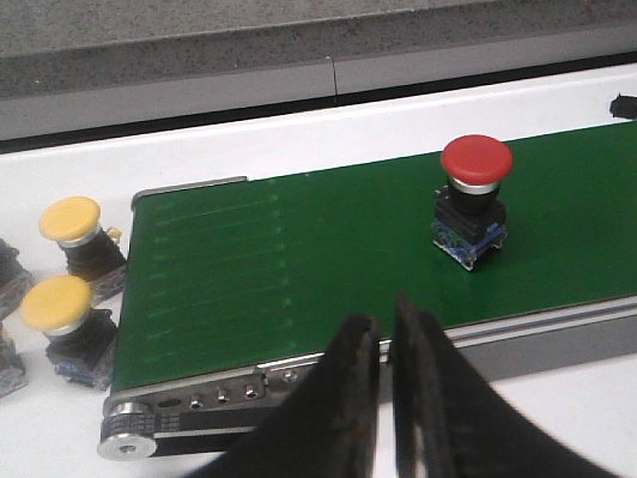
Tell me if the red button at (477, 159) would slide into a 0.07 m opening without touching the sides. Yes.
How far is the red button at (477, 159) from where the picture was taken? 0.308 m.
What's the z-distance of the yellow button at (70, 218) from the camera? 0.392 m.
